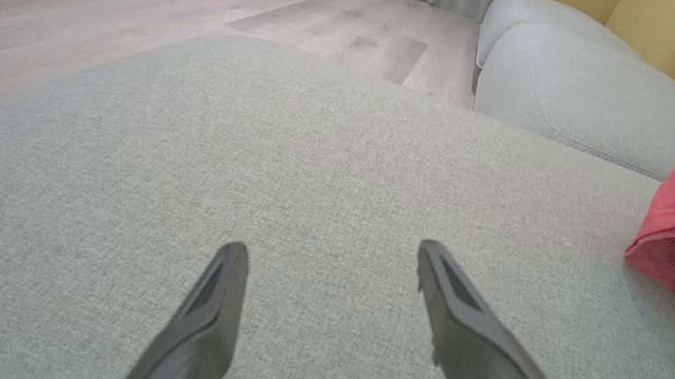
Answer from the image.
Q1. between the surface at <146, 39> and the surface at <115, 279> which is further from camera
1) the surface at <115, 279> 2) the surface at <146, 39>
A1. 2)

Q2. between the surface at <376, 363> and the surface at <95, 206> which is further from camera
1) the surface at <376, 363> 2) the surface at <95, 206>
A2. 2)

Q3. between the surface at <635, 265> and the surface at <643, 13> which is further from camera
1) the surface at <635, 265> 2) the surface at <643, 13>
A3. 2)

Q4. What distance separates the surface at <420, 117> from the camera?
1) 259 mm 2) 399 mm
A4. 2)

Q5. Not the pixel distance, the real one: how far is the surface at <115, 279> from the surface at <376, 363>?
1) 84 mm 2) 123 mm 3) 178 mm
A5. 2)

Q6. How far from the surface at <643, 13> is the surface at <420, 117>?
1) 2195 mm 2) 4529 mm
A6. 1)

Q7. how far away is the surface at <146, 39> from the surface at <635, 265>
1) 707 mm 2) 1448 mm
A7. 2)

